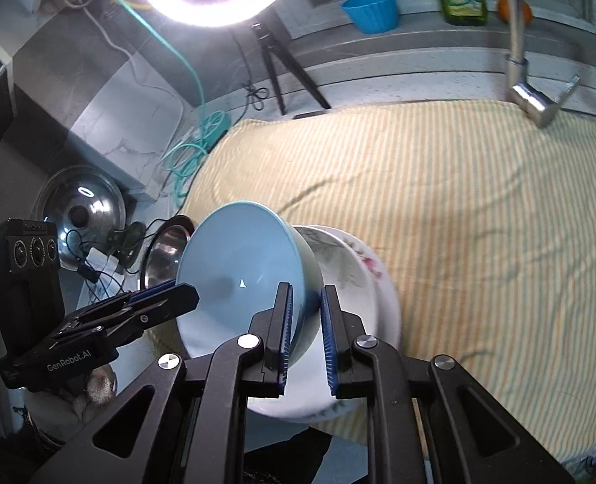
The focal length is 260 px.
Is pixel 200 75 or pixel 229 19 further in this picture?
pixel 200 75

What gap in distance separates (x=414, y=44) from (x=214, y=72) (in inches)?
18.96

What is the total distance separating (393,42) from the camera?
1.123 ft

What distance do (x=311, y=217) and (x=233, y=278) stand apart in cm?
16.1

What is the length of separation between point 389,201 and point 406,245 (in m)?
0.054

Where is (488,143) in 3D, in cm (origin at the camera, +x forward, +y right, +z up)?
(23.0, 22.9, 11.4)

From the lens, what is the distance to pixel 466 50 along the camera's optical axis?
28.4cm

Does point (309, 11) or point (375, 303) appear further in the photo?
point (309, 11)

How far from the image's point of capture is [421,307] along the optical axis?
214mm

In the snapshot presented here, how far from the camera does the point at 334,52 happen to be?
16.02 inches

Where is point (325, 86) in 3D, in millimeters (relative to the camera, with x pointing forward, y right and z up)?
(478, 59, 332)

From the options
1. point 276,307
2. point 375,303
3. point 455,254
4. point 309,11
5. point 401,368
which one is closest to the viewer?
point 401,368

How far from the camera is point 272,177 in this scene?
375 millimetres

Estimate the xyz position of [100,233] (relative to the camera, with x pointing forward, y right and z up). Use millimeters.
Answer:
(589, -576, 16)

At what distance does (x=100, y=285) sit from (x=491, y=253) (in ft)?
2.593

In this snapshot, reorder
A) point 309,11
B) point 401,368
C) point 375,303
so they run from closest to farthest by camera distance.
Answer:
1. point 401,368
2. point 375,303
3. point 309,11

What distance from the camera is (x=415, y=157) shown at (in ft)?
0.896

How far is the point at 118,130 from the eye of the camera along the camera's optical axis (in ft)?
1.646

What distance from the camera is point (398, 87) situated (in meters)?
0.380

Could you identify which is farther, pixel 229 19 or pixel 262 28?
pixel 262 28

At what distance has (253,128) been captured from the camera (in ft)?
1.581

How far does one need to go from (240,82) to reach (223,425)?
683 mm

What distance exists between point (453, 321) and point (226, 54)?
25.84 inches
